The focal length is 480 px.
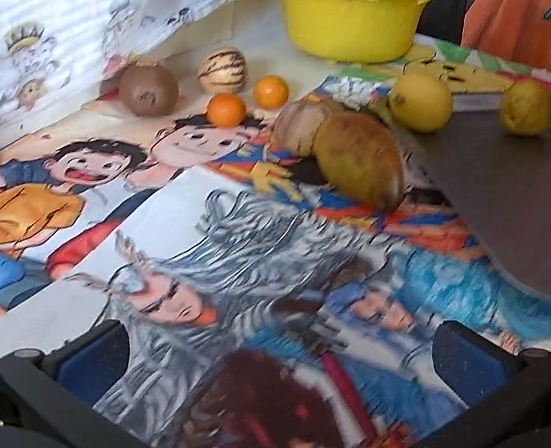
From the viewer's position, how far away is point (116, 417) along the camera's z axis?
0.164m

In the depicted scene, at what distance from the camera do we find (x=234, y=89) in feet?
1.502

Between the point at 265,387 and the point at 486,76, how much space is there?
0.552 m

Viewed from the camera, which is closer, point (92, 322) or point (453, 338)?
point (453, 338)

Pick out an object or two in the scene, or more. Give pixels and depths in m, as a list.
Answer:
- cartoon-printed cloth (174,277): 0.242 m
- brown oval fruit (361,160): 0.289 m
- yellow bowl (351,24): 0.511 m
- kiwi (149,89): 0.391 m
- striped fruit (221,70): 0.443 m

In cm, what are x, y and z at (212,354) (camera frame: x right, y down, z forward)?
(-2.7, 5.6, 19.9)

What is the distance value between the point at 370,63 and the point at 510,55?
437 mm

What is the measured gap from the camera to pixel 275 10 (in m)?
0.644

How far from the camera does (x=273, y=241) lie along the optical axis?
269mm

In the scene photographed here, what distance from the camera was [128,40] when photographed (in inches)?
15.33

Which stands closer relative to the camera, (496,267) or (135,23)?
(496,267)

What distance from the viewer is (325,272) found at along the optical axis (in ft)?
0.818

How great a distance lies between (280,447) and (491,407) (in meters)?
0.104

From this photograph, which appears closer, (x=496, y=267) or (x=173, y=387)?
(x=173, y=387)

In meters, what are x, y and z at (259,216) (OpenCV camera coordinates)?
(-0.009, -0.005, 0.287)

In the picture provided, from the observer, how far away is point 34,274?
0.784 ft

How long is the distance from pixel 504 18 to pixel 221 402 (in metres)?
0.888

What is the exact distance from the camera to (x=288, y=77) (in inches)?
20.33
